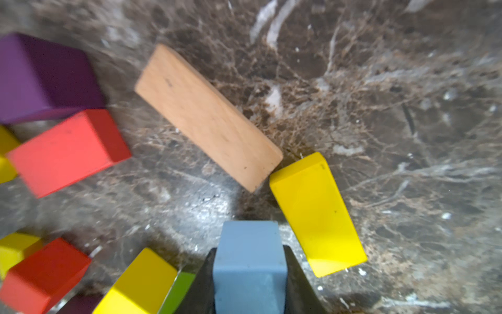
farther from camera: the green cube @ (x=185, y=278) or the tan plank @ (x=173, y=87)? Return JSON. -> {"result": "green cube"}
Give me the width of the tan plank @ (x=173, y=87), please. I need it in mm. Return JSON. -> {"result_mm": 26}
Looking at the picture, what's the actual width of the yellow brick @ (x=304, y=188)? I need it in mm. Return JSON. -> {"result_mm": 29}
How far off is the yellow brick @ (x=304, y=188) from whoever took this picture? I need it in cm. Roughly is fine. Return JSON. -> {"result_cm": 9}
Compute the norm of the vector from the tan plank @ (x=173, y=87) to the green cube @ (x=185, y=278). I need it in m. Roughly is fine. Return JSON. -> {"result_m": 0.12}
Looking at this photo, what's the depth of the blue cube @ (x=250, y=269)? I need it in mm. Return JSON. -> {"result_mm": 72}
